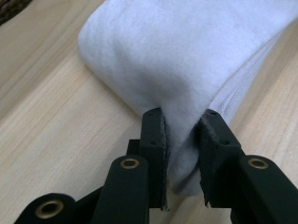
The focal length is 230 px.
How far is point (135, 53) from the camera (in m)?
0.10
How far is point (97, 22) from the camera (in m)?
0.10
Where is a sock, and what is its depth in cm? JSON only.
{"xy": [172, 50], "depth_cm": 9.3}
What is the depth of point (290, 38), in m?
0.14
